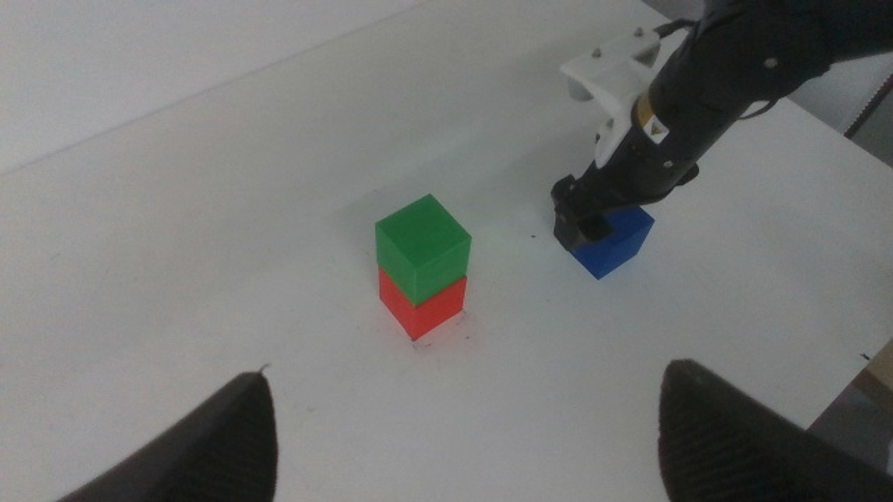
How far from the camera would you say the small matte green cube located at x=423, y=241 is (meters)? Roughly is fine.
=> That's 0.44 meters.
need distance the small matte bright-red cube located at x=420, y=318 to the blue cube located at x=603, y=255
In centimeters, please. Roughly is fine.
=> About 17 centimeters apart.
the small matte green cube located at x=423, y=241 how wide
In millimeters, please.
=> Looks like 66 millimeters.
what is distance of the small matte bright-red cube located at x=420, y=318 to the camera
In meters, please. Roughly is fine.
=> That's 0.49 meters.
